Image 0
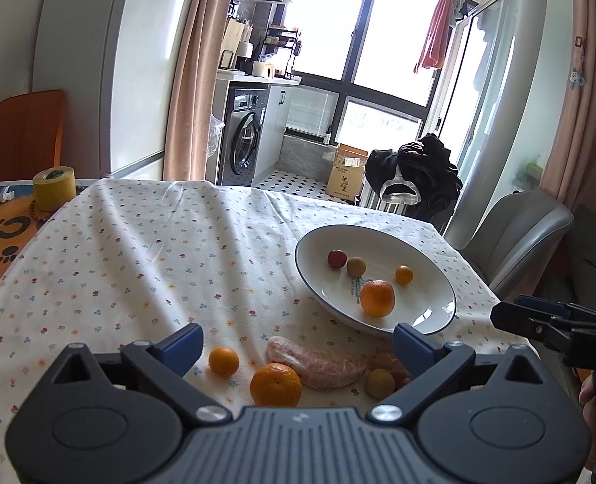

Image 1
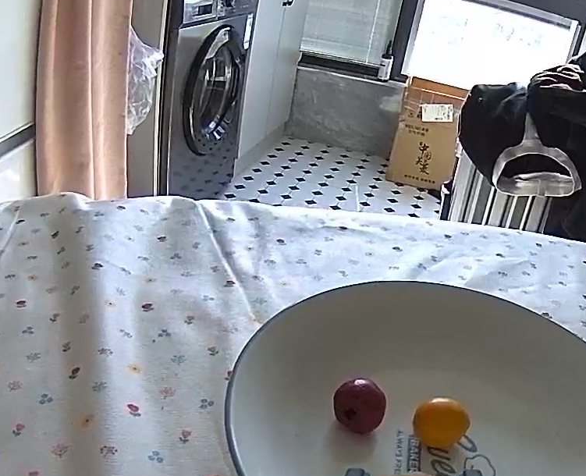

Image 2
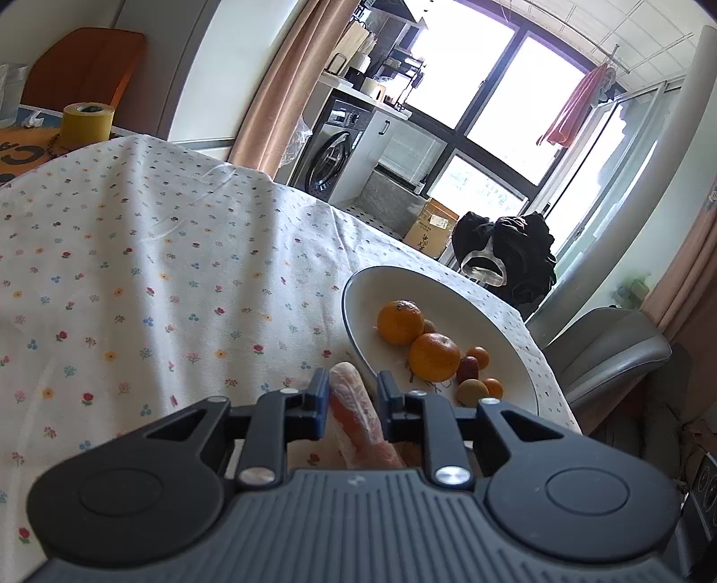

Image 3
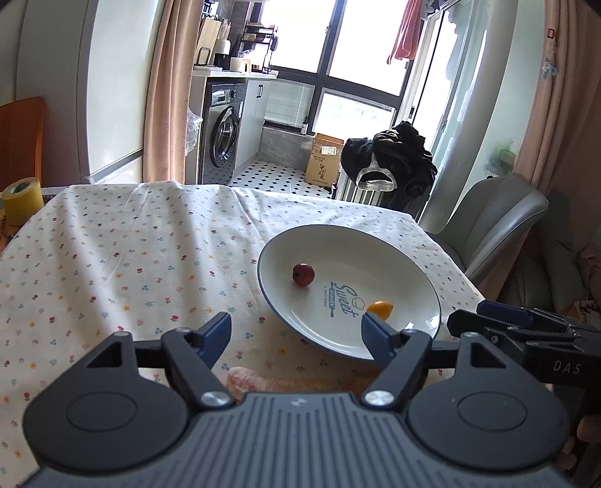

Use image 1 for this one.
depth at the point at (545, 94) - 110.6 centimetres
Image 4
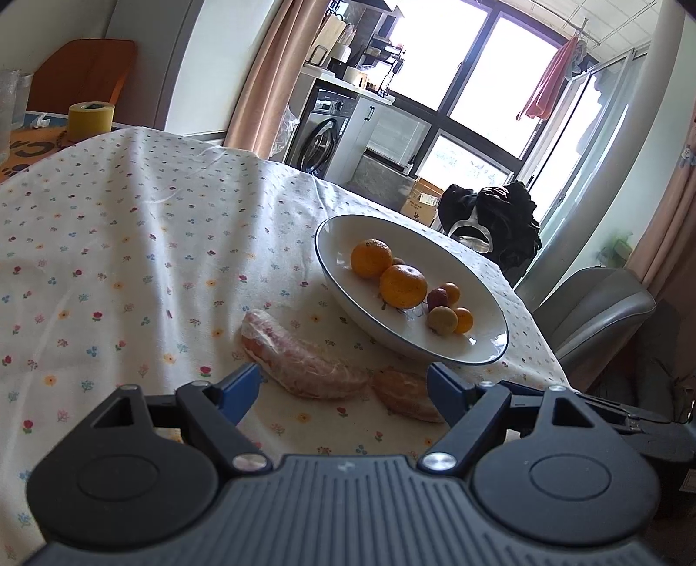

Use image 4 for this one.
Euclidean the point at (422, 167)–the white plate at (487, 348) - 274.4 centimetres
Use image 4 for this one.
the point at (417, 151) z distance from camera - 264.7 centimetres
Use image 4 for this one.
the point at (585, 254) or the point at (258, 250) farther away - The point at (585, 254)
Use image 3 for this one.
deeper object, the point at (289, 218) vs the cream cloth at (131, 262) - The point at (289, 218)
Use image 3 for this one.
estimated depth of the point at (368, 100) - 238.0 centimetres
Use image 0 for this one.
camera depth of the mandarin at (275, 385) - 20.0 centimetres
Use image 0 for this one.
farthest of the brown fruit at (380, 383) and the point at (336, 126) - The point at (336, 126)
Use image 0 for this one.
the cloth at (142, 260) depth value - 30.7 centimetres
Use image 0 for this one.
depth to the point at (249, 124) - 186.3 centimetres
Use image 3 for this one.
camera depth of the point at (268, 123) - 266.6 centimetres
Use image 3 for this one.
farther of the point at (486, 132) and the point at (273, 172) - The point at (273, 172)
